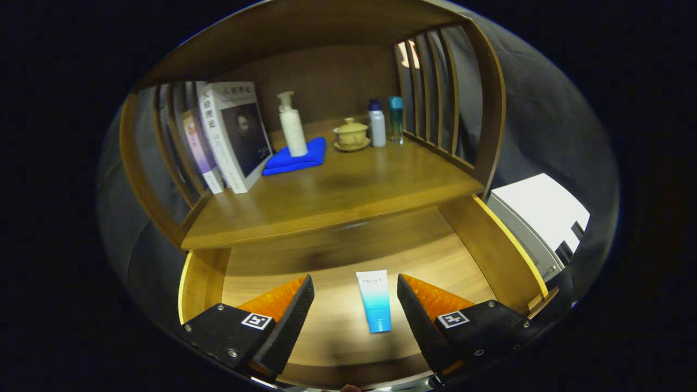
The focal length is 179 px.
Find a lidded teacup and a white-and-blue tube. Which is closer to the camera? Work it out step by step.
Lidded teacup: pixel (350, 133), depth ≈ 35.4 cm
White-and-blue tube: pixel (375, 300), depth ≈ 21.5 cm
Comparison: 21.5 < 35.4
Closer to the camera: white-and-blue tube
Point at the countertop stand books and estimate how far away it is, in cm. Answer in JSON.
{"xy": [231, 135], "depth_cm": 24.8}
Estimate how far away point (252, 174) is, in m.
0.325
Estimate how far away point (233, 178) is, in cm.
28.3
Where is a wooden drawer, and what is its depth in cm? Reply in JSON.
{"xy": [490, 251], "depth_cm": 20.4}
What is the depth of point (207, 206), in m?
0.289
